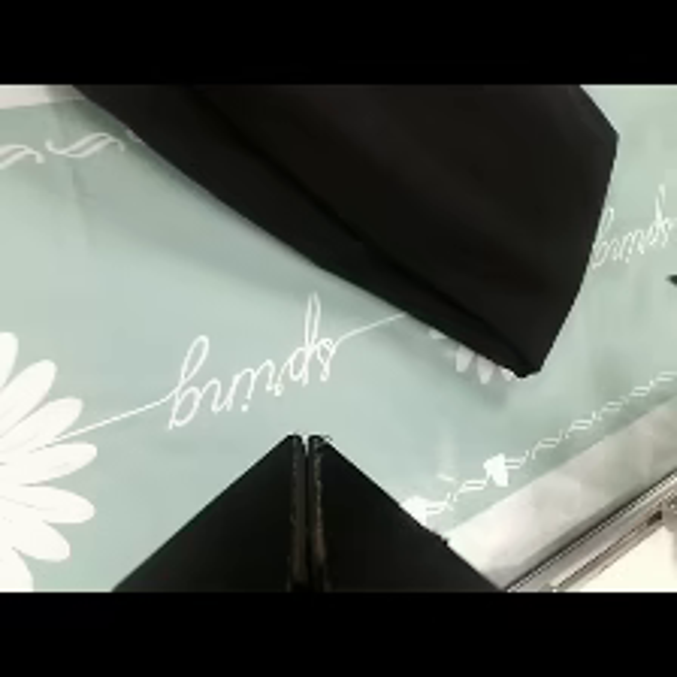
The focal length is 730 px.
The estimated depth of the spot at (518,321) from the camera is 45 cm.
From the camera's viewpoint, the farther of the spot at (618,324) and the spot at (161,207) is the spot at (618,324).
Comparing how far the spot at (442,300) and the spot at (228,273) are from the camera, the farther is the spot at (442,300).
